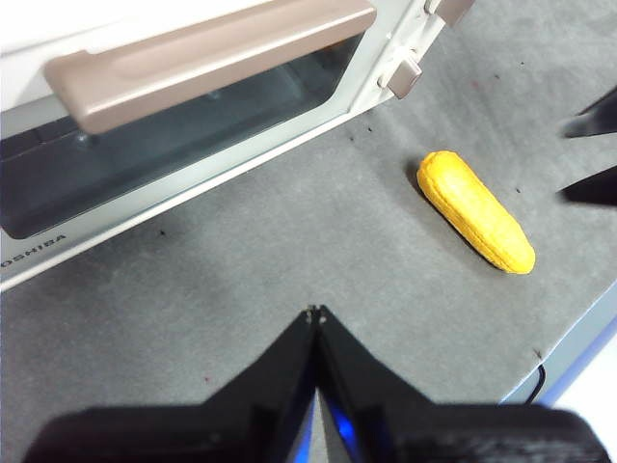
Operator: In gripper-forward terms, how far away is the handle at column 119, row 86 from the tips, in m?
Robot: Roughly 0.050 m
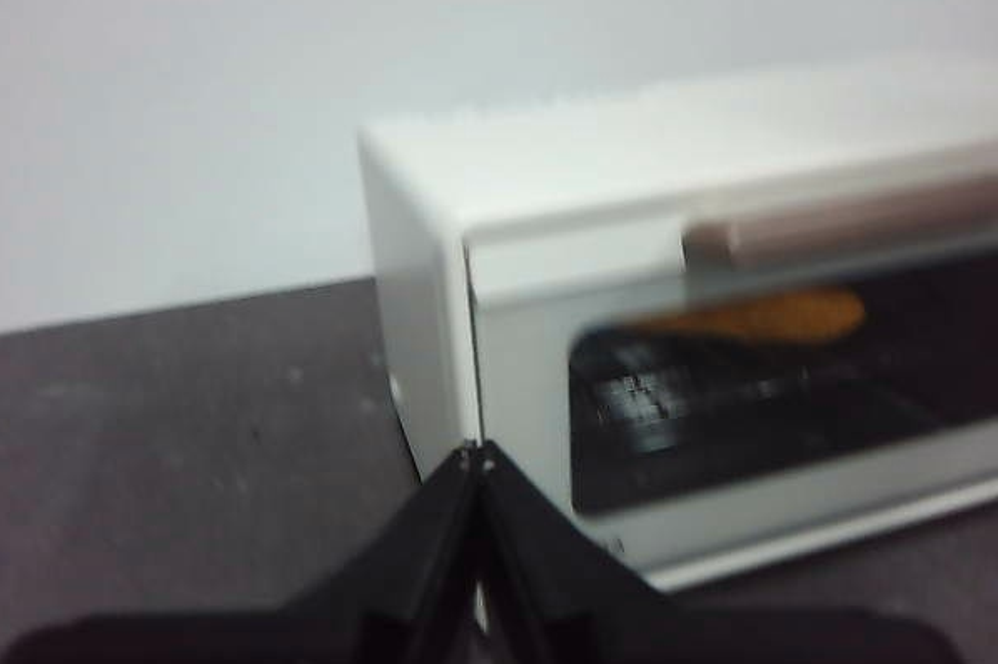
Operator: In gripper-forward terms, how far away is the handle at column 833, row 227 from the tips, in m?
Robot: Roughly 0.125 m
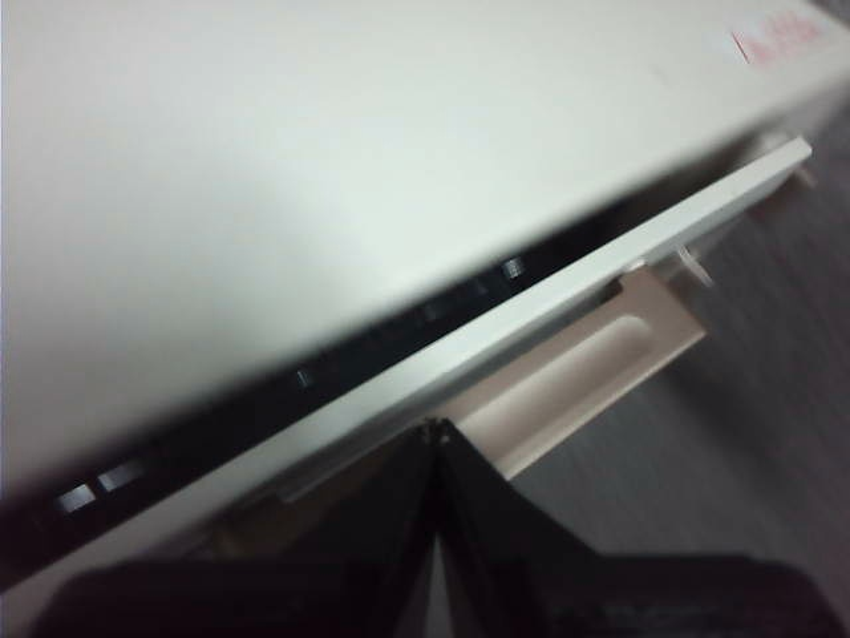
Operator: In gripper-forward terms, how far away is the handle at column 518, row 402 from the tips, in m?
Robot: Roughly 0.017 m
